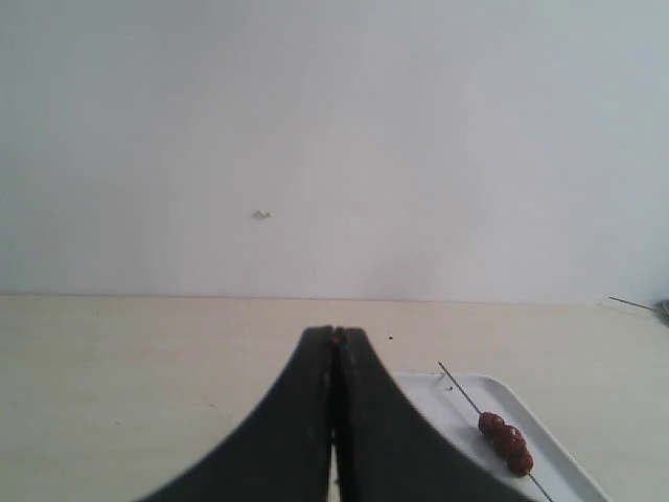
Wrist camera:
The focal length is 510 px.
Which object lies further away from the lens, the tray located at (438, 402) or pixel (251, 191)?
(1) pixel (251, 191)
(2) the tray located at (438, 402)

1

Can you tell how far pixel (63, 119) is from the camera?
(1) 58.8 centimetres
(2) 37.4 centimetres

1

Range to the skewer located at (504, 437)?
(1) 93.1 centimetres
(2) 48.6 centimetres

2

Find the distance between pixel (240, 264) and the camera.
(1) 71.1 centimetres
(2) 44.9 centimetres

1

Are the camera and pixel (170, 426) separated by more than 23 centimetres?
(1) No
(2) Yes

2

